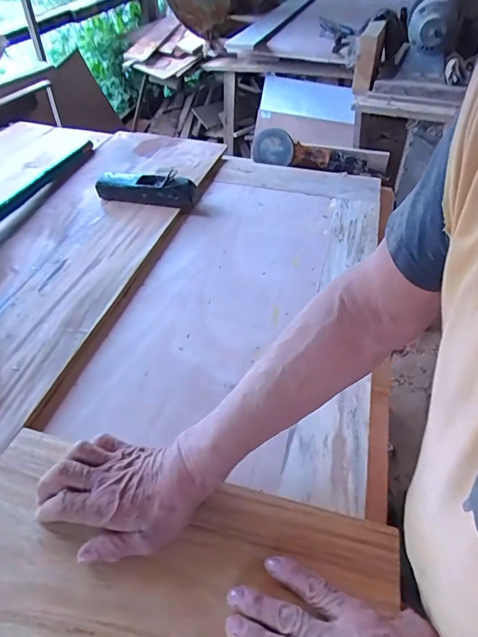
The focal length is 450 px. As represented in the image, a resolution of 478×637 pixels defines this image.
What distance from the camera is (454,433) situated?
0.278 metres

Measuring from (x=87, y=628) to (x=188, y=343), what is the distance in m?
0.348

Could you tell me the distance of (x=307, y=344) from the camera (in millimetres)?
421

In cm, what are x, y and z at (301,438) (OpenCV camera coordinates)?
(7.4, 14.1, 53.6)

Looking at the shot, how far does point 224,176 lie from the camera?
1026mm

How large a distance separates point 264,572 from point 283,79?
102.22 inches

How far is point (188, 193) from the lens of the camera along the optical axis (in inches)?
34.99

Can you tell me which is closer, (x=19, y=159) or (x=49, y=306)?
(x=49, y=306)

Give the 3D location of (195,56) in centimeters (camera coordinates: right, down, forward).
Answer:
(-24.2, -146.8, 246.3)

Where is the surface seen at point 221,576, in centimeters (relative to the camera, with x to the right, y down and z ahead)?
(-1.5, 23.1, 40.7)

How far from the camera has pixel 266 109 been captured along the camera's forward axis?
2533mm

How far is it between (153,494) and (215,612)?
10.9 centimetres

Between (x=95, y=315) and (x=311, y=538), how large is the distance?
16.32 inches

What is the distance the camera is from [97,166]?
1.030 m

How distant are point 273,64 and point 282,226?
6.149 feet

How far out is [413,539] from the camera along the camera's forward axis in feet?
1.240

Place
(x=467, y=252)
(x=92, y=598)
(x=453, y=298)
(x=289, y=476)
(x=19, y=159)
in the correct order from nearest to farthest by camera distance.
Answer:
(x=467, y=252), (x=453, y=298), (x=92, y=598), (x=289, y=476), (x=19, y=159)

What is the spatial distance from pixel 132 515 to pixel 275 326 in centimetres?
33.9

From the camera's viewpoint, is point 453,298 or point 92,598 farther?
point 92,598

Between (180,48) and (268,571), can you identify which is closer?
(268,571)

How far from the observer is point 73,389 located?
564mm

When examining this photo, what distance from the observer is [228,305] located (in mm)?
705

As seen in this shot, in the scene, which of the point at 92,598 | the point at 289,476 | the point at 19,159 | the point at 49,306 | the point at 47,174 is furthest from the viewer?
the point at 19,159
